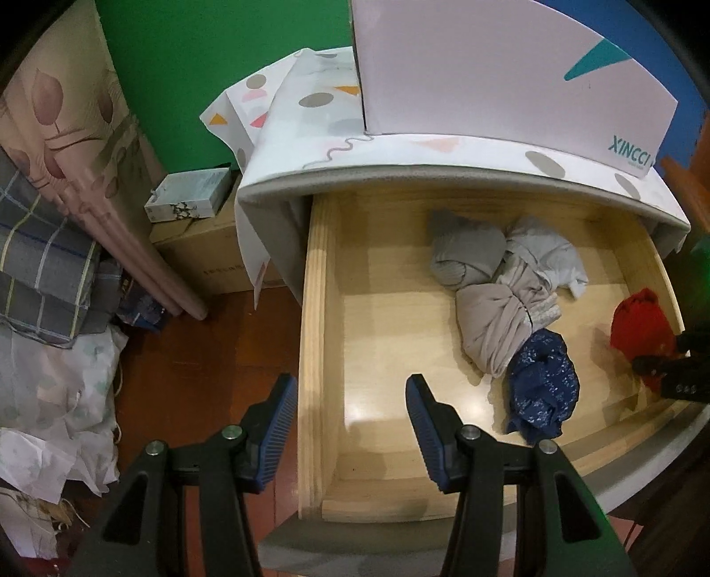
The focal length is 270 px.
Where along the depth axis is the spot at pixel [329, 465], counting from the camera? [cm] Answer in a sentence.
It's 15 cm away.
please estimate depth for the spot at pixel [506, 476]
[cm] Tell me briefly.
6 cm, roughly.
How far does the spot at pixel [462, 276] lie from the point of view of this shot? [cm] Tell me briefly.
Depth: 20 cm.
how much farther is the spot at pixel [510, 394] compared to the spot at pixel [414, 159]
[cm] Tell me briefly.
About 4 cm further away.
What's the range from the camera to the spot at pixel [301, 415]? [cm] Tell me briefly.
14 cm or so.
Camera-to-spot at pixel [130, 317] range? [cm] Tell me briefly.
Around 53 cm.
